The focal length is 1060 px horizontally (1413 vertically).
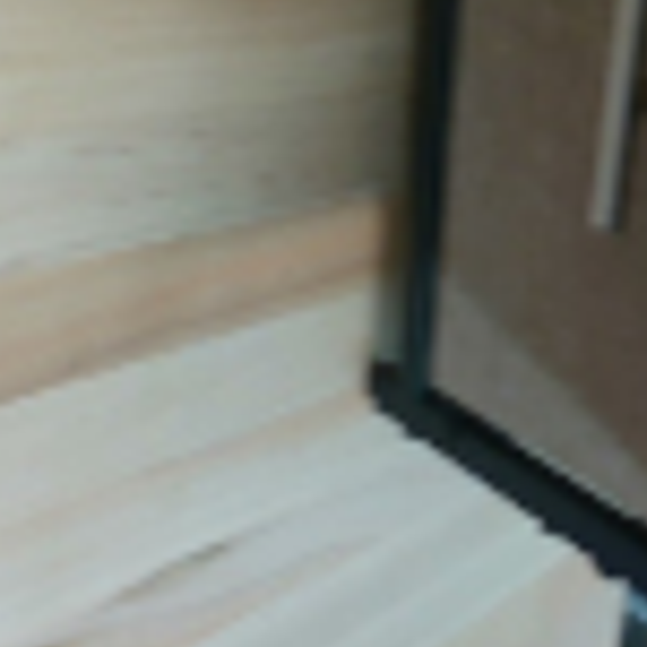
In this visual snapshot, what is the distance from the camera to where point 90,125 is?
1.280 ft

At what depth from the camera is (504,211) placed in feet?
1.582

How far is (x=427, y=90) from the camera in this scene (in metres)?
0.500

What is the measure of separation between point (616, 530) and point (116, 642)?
0.215m

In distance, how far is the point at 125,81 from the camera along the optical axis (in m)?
0.397

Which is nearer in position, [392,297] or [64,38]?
[64,38]

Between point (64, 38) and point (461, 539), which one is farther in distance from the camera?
point (461, 539)

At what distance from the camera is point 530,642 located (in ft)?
2.279

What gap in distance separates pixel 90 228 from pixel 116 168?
0.020m

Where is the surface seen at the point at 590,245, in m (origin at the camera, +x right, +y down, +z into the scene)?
(0.115, -0.025, 0.455)

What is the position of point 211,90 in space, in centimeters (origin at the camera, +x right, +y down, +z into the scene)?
(-4.4, -6.9, 42.5)

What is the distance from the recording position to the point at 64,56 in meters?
0.378

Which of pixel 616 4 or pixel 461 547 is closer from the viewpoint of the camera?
pixel 616 4

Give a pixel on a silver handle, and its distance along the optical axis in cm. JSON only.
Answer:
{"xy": [625, 38], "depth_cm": 42.2}

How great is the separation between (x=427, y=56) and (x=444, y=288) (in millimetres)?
82

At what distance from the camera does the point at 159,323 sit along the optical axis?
429 mm

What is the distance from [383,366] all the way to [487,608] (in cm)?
18.1

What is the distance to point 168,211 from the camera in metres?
0.422
